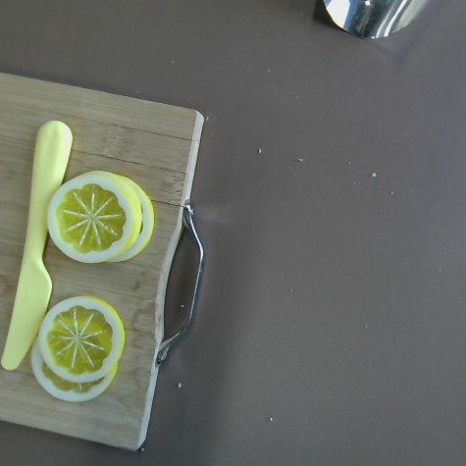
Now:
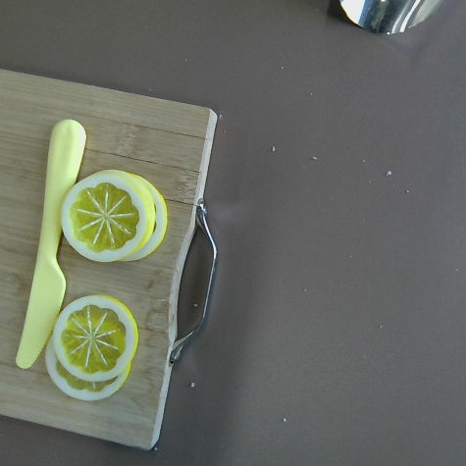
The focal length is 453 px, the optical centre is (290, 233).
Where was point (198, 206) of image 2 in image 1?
[185, 207]
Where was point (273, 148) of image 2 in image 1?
[259, 150]
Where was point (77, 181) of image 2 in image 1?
[64, 182]
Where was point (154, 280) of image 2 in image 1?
[141, 280]
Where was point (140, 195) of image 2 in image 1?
[127, 196]
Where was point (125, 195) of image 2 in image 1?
[111, 196]
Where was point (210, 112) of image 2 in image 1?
[197, 114]
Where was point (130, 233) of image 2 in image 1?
[117, 235]
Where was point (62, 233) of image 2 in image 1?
[48, 234]
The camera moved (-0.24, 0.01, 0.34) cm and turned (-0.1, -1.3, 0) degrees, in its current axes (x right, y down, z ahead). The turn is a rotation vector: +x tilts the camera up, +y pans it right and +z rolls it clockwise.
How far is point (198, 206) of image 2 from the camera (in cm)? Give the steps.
Same point in image 1: (185, 207)
Lens distortion: small
With the camera's turn undone = (185, 207) rotated by (0.1, 1.3, 0) degrees = (196, 206)
Disparity in x = 196 - 198 = -2 px, too small to triangulate
Depth by eye ≈ 30.9 cm
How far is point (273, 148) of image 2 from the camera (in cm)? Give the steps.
Same point in image 1: (259, 150)
Lens distortion: small
With the camera's turn undone = (259, 150) rotated by (0.1, 1.3, 0) degrees = (269, 149)
Disparity in x = 269 - 273 = -4 px, too small to triangulate
Depth by eye ≈ 31.6 cm
